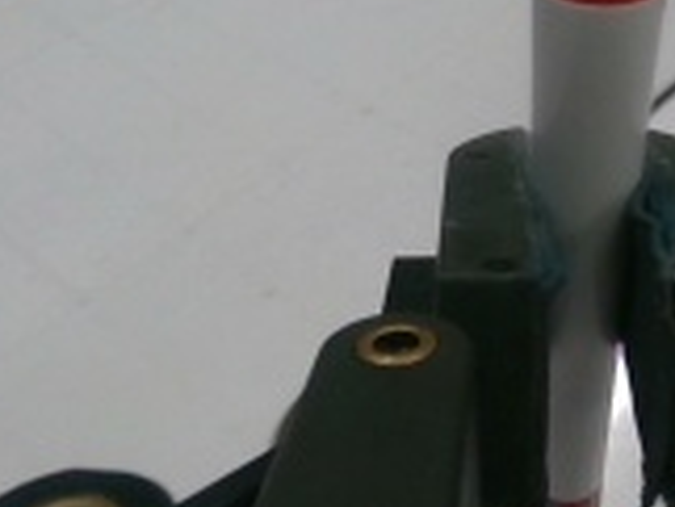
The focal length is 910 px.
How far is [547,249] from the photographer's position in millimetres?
89

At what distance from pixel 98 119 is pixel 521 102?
4.68 inches

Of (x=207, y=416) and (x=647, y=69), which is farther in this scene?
(x=207, y=416)

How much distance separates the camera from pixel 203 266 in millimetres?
226

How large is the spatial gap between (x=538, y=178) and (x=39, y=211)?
0.18 metres

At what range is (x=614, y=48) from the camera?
85 millimetres

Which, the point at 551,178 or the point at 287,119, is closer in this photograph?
the point at 551,178

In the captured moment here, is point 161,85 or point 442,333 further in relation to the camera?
point 161,85

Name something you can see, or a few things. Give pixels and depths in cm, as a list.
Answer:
- red-capped white marker [589, 207]: 9.5 cm

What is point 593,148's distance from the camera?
0.300 feet

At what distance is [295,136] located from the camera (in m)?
0.25

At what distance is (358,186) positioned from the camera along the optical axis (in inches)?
9.28

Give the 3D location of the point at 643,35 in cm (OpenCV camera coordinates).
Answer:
(3.0, -2.1, 8.5)

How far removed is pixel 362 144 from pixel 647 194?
0.16m

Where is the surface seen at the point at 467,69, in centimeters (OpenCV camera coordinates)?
(3.8, -5.4, 26.3)

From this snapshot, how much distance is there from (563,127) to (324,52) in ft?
0.65

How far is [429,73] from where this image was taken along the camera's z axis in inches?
10.43

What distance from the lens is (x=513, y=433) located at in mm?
83
